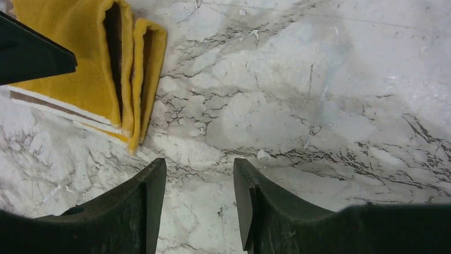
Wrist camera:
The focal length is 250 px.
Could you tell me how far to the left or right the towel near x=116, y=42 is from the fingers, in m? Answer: From here, 0.074 m to the left.
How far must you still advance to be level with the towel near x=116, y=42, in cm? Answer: The towel near x=116, y=42: 11.6 cm.
